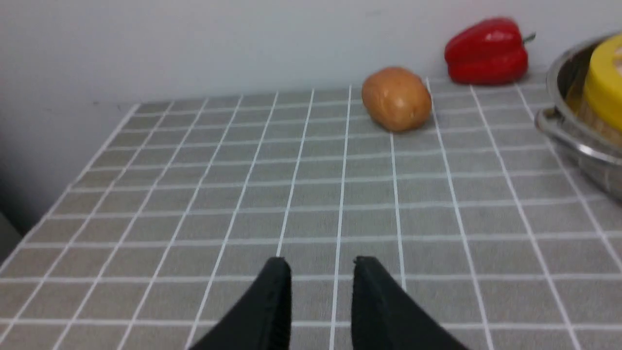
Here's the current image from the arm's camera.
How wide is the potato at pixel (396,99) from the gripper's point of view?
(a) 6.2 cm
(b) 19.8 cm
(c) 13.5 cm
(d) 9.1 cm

(a)

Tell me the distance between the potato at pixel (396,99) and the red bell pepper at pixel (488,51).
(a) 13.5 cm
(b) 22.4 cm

(a)

